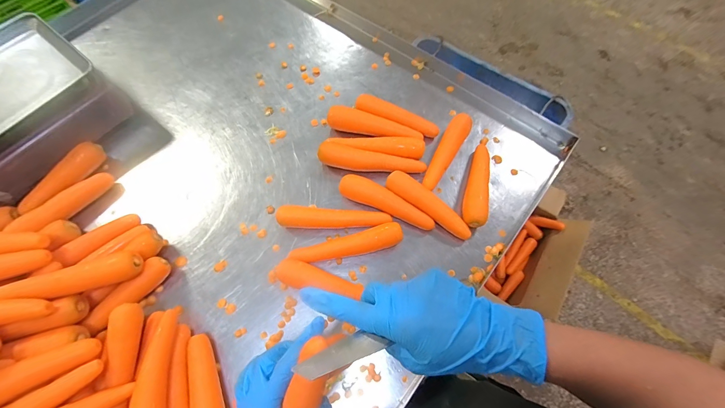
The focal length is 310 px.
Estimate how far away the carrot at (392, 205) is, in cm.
56.6
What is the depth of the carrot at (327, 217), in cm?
55.6
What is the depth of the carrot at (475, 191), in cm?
57.2
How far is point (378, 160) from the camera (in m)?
0.58
